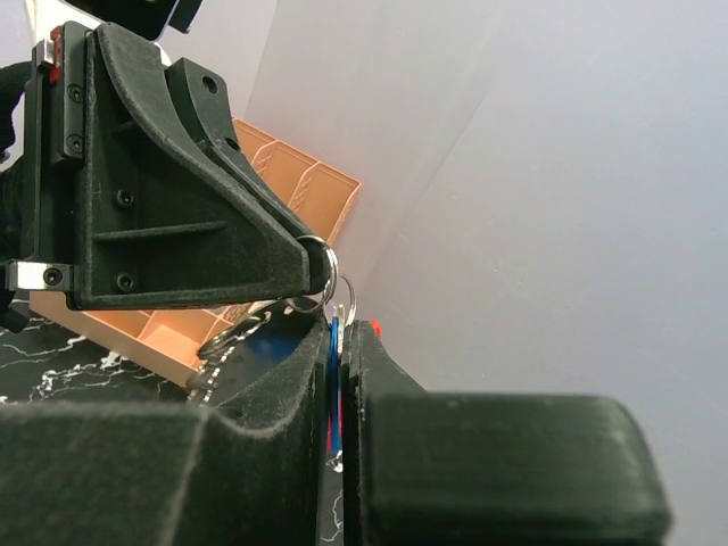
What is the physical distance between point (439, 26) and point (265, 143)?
1.091ft

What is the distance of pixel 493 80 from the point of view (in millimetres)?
641

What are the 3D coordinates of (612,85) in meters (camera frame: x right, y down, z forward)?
(0.317, -0.245, 0.566)

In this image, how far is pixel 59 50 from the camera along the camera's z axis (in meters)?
0.154

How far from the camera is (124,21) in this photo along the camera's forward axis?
0.613 ft

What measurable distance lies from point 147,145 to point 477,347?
643 mm

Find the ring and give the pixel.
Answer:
(327,279)

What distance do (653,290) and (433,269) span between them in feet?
1.021

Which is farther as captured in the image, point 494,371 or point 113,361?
point 494,371

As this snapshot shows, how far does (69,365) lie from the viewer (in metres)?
0.575

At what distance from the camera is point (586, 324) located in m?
0.630

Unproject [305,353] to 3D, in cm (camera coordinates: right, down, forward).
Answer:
(-1.5, 2.0, 11.6)

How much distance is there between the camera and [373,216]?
790 millimetres

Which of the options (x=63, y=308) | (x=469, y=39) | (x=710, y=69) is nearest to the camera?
(x=710, y=69)

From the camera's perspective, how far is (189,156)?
14.4cm

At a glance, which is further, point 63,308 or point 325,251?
point 63,308

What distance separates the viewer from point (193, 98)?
17.2 cm

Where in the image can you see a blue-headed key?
(334, 362)

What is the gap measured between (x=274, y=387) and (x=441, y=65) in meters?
0.695
